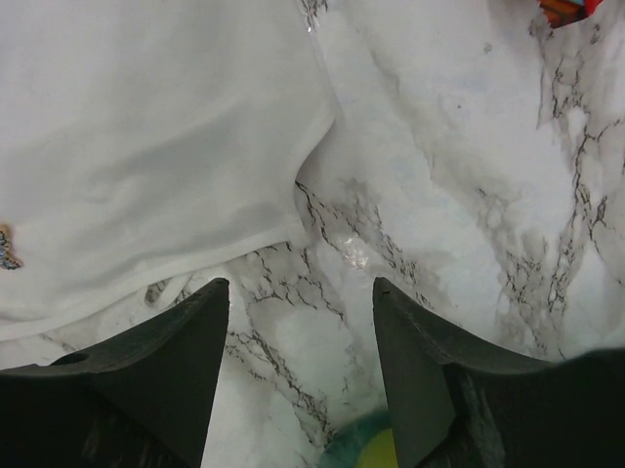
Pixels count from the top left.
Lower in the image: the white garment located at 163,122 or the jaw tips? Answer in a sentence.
The jaw tips are lower in the image.

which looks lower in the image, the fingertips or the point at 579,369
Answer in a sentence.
In the image, the point at 579,369 appears lower than the fingertips.

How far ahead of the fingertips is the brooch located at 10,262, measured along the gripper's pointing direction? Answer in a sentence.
The fingertips would come level with the brooch located at 10,262 after a forward move of 38 millimeters.

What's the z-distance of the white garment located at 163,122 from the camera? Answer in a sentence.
The image puts the white garment located at 163,122 at a depth of 180 millimeters.

